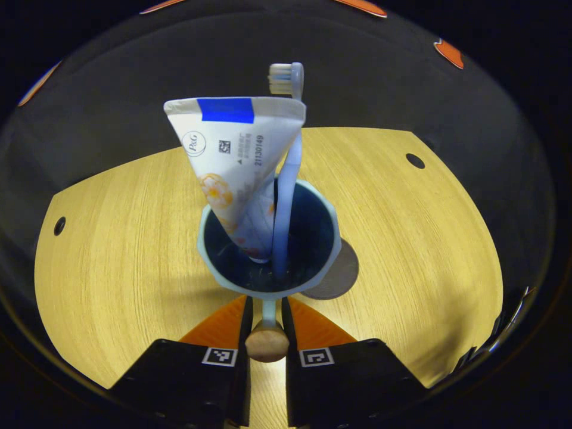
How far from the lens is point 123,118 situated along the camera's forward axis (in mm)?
190

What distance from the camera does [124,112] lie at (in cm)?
18.1

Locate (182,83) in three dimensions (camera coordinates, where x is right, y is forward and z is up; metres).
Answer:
(-0.140, 0.182, 0.220)

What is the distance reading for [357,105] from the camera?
1.008 ft

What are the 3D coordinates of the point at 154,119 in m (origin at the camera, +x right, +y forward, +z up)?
(-0.212, 0.225, 0.186)

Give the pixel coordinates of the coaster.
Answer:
(340,280)

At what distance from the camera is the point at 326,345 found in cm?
6.8

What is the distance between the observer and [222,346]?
6.5 cm

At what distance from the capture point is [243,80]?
21.2 centimetres

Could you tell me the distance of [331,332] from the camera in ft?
0.269

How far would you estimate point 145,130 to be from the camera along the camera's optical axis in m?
0.237

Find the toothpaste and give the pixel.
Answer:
(239, 167)

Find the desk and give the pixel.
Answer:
(120,238)

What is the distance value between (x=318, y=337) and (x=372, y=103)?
0.429m
